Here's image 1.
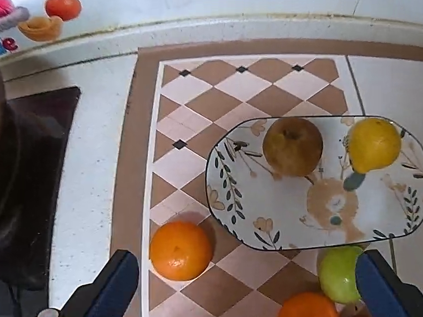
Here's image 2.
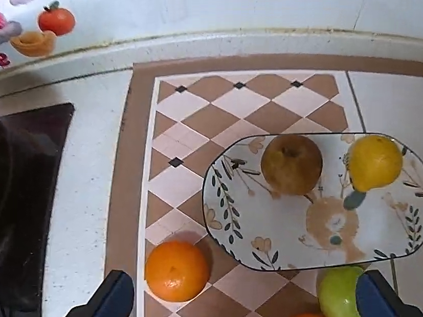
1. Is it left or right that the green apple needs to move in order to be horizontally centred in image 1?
left
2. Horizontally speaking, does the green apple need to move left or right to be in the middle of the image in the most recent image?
left
